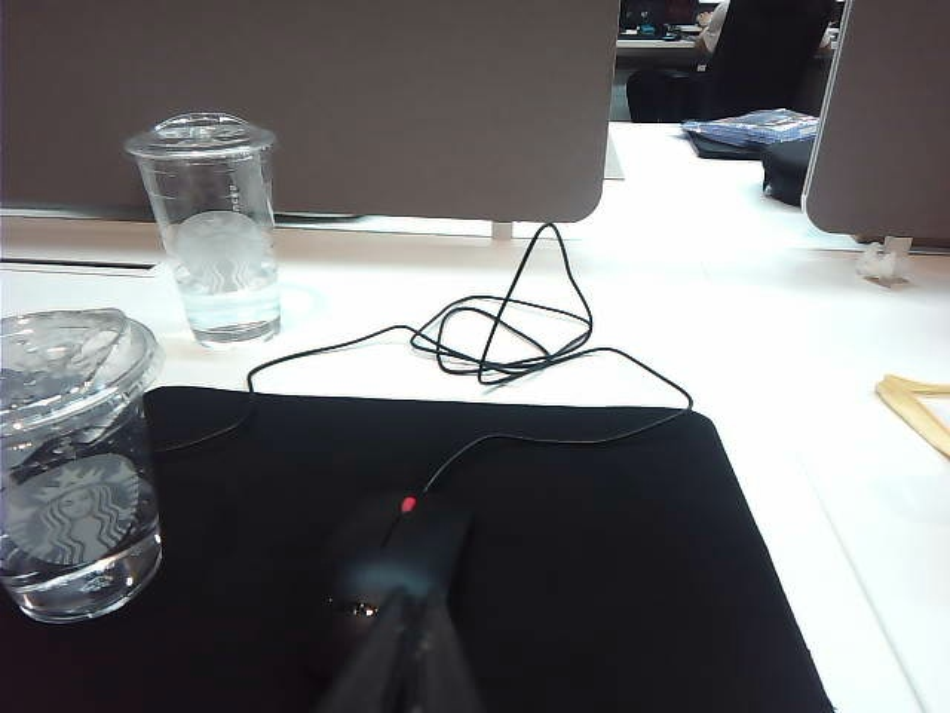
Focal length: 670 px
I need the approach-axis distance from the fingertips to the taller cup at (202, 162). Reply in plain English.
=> In the pointing direction, the distance still to close between the jaws and the taller cup at (202, 162) is 36.0 centimetres.
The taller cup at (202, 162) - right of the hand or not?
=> No.
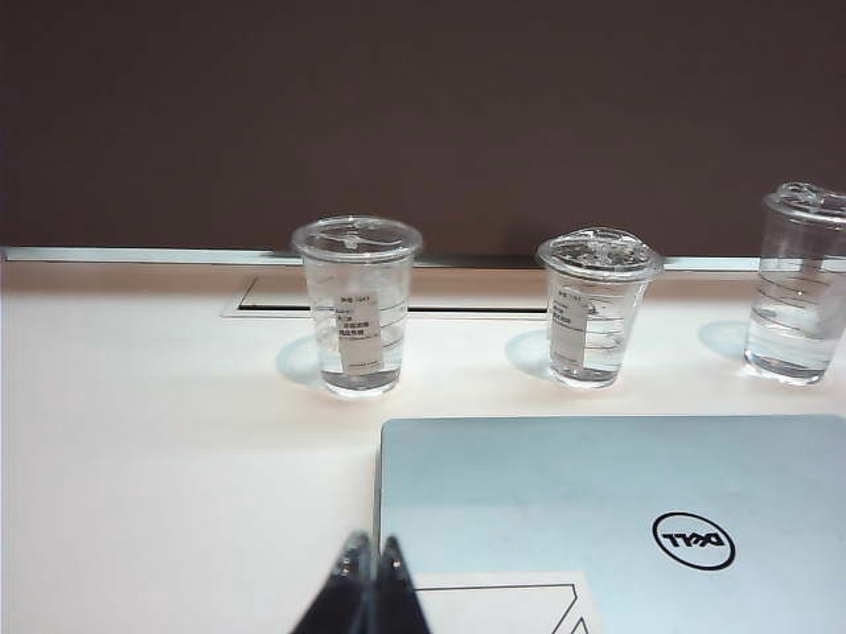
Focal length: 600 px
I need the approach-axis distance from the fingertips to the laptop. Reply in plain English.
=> In the pointing direction, the distance still to close between the jaws and the laptop is 16.9 centimetres.
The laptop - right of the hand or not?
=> Yes.
